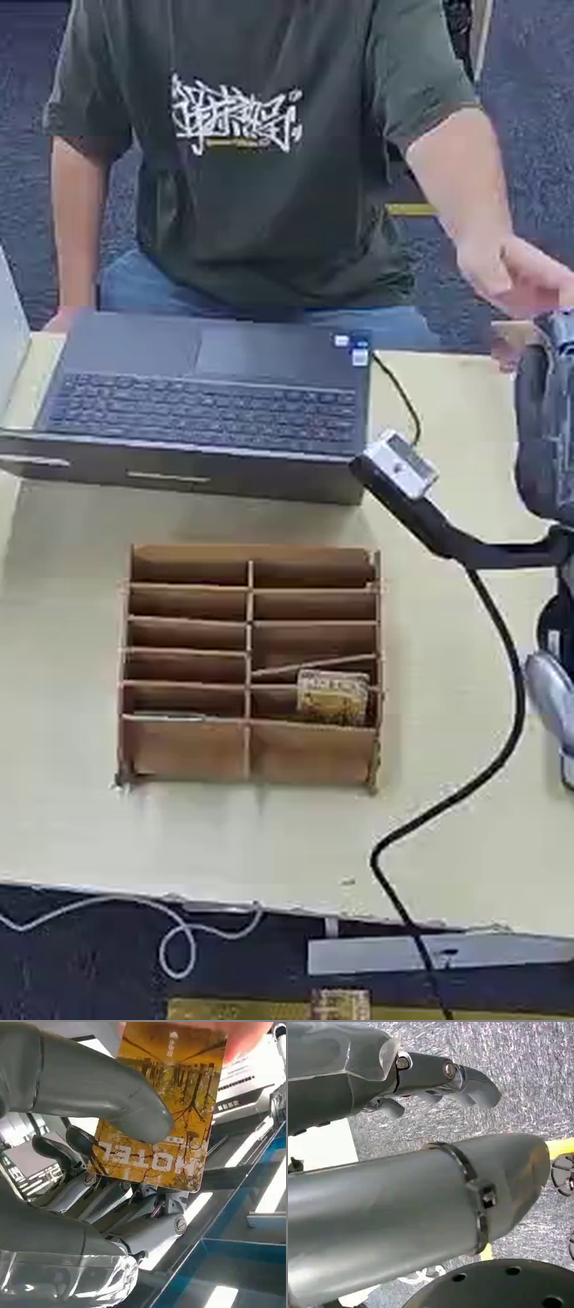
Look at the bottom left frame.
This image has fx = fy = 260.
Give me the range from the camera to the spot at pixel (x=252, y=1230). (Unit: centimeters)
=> 245.4 cm.
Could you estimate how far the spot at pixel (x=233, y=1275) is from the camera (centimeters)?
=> 207.9 cm.
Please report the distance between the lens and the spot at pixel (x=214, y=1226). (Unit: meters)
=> 2.509 m.
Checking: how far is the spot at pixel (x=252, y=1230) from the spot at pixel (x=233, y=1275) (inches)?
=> 22.2 in.
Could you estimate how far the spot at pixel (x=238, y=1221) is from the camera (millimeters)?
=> 2652 mm.
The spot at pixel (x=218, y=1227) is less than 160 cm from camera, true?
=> No.
